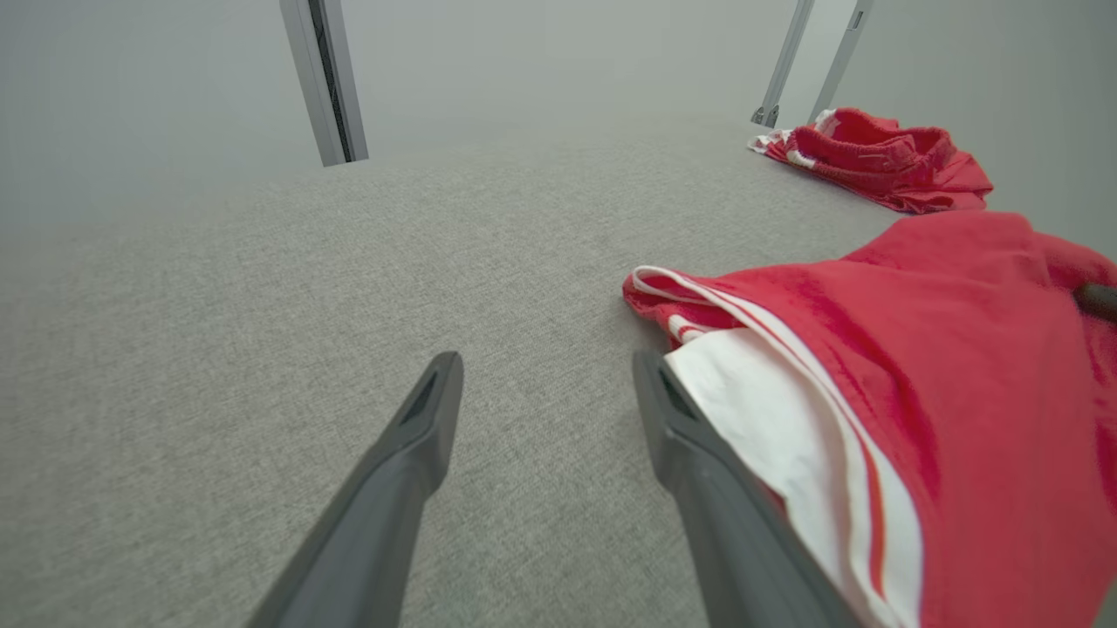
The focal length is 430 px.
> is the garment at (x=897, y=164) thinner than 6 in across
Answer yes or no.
yes
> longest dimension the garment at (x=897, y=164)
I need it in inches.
7.2 in
